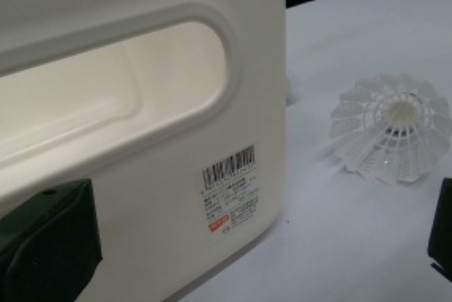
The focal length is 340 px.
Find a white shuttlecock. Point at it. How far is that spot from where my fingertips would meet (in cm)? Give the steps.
Where the fingertips would meet: pixel (270, 195), depth ≈ 11.2 cm
White shuttlecock: pixel (373, 108), depth ≈ 20.1 cm
Forward = object depth - fingertip depth = 20.1 - 11.2 = 8.9 cm
Right of the fingertips ≈ 6.9 cm
Down from the fingertips ≈ -5.0 cm
Straight-line distance = sqrt(forward^2 + right^2 + down^2) = sqrt(8.9^2 + 6.9^2 + (-5.0)^2) = 12.3 cm
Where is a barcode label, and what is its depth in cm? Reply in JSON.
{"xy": [225, 169], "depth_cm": 13.4}
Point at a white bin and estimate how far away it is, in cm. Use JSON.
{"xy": [120, 92], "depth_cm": 31.7}
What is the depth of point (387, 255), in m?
0.163
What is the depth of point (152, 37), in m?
0.255
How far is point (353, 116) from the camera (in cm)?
20.3
